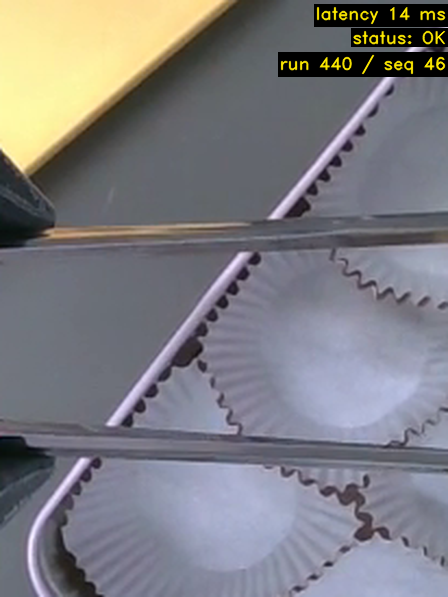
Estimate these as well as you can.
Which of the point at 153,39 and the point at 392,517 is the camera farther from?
My answer is the point at 153,39.
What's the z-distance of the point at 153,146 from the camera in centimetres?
Its depth is about 27.0 centimetres.
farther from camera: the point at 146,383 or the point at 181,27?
The point at 181,27 is further away.
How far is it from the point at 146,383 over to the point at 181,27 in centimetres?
approx 11.0 centimetres
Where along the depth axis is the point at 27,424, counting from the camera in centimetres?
It's roughly 25.0 centimetres from the lens.
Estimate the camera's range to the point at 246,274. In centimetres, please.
Estimated at 22.9 centimetres.
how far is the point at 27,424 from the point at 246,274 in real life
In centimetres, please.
Somewhere around 8.1 centimetres.
